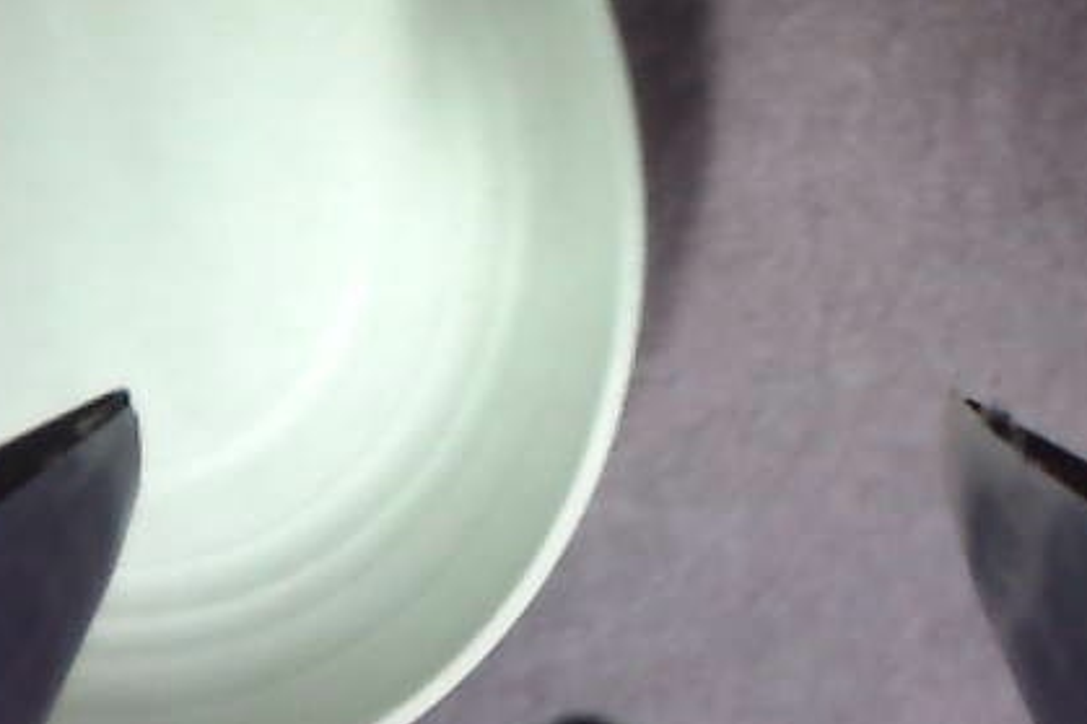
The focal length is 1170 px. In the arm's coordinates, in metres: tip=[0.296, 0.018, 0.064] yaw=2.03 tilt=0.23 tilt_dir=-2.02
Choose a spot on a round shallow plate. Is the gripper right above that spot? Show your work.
Round shallow plate: at (172, 60)
Where the gripper would land: (604, 319)
Offset right in the image ≈ -0.074 m
Offset up in the image ≈ 0.035 m
Image right, in the arm's axes = (cos(yaw), sin(yaw)) = (cos(2.03), sin(2.03)) = (-0.443, 0.896)
Image up, in the arm's axes = (-sin(yaw), cos(yaw)) = (-0.896, -0.443)
Move = offset right × image right + offset up × image up = -0.074 × (-0.443, 0.896) + 0.035 × (-0.896, -0.443) = (0.001, -0.082) m
Goal = tip + move = (0.296, 0.018) + (0.001, -0.082) = (0.297, -0.064) m
Length of the move = √(0.001² + (-0.082)²) = 0.082 m
Lined up (within 0.02 m)? 0.082 ≥ 0.02, so no
